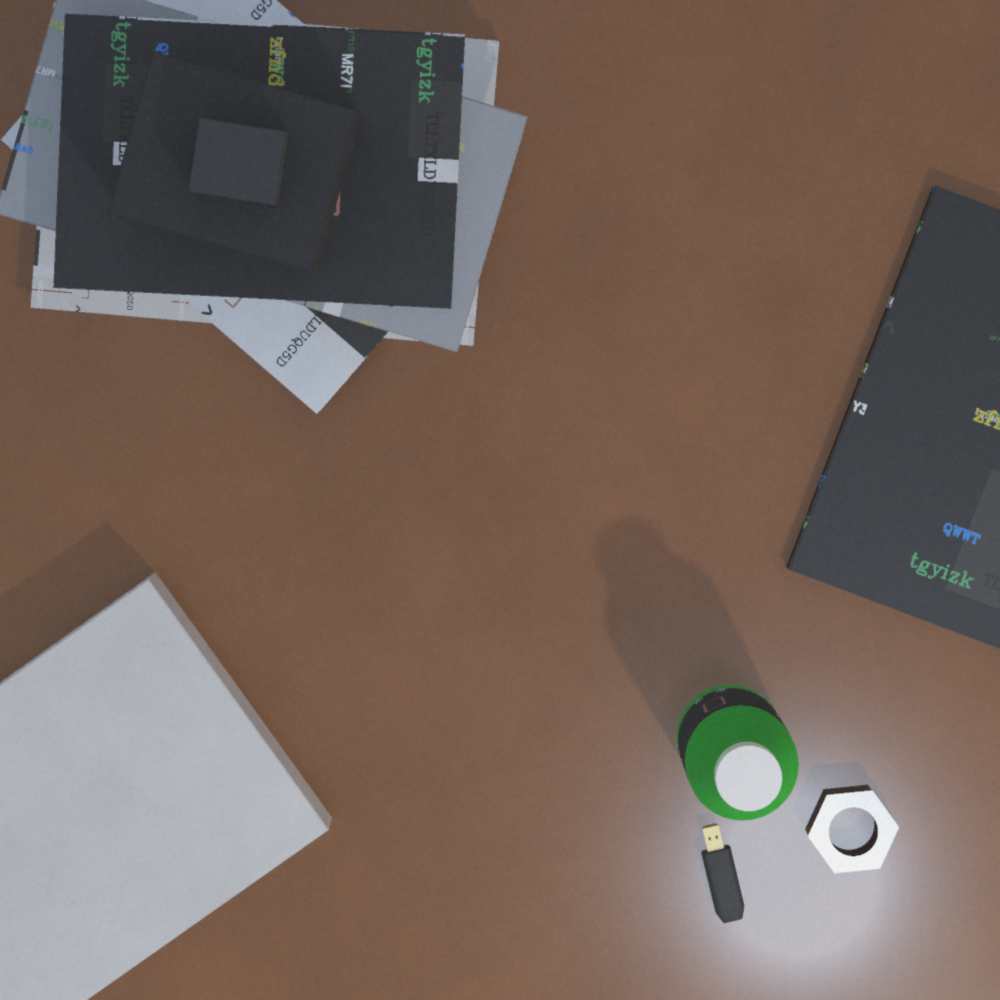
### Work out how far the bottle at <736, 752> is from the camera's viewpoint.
Estimated at 1.5 m.

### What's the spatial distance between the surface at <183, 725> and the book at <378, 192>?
About 0.3 m apart.

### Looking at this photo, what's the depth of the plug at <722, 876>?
The camera is 1.7 m from the plug at <722, 876>.

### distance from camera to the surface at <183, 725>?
Looks like 1.6 m.

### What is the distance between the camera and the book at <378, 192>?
Estimated at 1.5 m.

